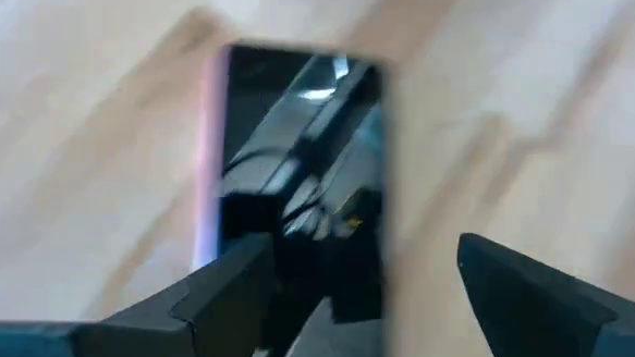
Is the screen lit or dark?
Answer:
Dark, with reflections
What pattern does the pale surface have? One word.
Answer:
Woodgrain
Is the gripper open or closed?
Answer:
The gripper is open.
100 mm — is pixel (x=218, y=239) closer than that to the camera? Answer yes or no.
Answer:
no
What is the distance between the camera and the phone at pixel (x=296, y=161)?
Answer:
About 140 mm from the camera.
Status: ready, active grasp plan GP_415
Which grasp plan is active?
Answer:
The active grasp plan is GP_415.
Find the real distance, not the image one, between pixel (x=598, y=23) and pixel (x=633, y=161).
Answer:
Roughly 80 mm in a straight line.
